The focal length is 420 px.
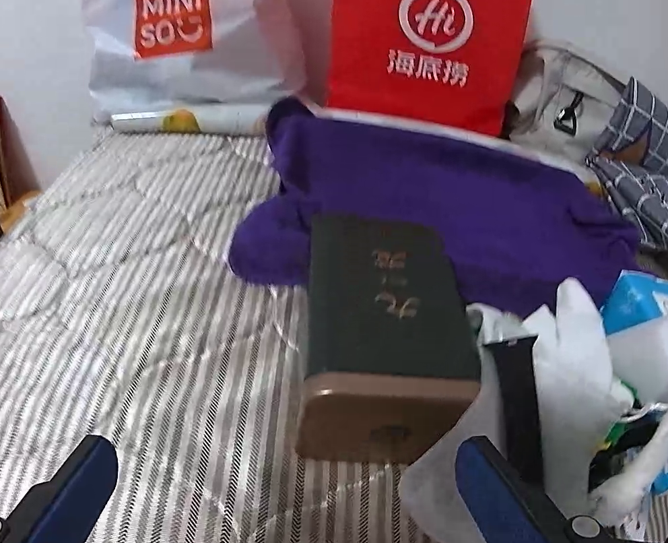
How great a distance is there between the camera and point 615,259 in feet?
1.103

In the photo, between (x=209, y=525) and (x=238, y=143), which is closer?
(x=209, y=525)

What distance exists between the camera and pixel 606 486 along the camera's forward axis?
0.147 metres

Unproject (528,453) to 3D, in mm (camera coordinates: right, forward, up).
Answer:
(92, 162, -79)

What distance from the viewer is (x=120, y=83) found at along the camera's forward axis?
39.4 cm

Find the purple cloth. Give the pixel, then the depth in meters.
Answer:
(429, 191), 0.382 meters

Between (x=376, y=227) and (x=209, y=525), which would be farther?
(x=376, y=227)

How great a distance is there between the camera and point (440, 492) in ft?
0.450

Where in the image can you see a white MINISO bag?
(187, 3)

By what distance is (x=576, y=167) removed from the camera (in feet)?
1.462

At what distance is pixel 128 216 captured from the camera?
0.312 m

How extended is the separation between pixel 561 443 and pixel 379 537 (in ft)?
0.315

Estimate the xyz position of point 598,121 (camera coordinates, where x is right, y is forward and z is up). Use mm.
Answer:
(357, 446, 209)

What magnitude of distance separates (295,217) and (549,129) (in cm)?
40.7

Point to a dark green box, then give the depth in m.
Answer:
[382,312], 0.180 m

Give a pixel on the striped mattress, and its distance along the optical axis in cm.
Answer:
(133, 326), 23.2 cm

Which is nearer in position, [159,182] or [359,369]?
[359,369]

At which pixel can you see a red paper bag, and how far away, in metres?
[429,16], 0.394 metres

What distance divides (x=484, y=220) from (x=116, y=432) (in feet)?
1.105

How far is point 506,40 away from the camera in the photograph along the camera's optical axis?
1.331 feet

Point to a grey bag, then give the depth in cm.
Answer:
(557,90), 45.7 cm

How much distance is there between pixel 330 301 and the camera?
18.3cm

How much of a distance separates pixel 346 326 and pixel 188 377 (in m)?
0.101
